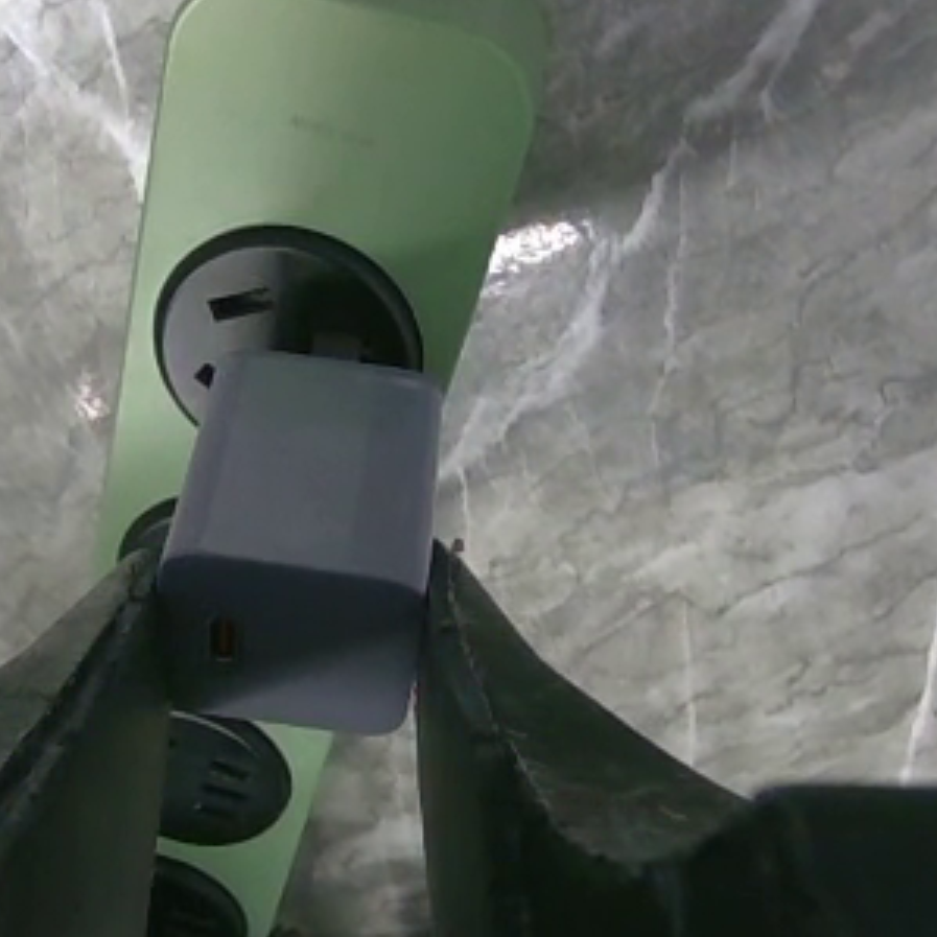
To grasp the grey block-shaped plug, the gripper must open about 1.1 inches.
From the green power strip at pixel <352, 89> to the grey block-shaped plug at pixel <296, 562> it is 2.2 inches.
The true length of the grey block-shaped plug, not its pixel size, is 1.7 inches.
